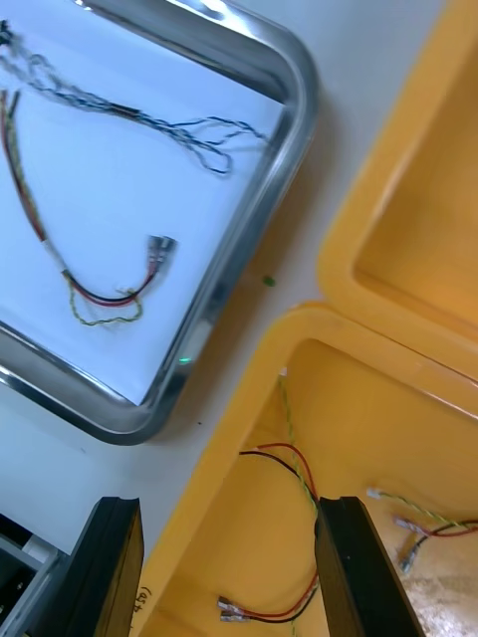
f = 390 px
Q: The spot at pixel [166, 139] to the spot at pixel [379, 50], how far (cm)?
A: 12.8cm
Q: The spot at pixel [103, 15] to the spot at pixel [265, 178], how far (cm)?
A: 14.3cm
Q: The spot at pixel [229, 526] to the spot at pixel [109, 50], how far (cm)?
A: 32.5cm
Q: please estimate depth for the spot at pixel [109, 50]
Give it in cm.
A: 23.4cm
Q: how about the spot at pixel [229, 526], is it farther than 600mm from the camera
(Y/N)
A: N
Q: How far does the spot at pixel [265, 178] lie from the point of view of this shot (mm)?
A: 210mm
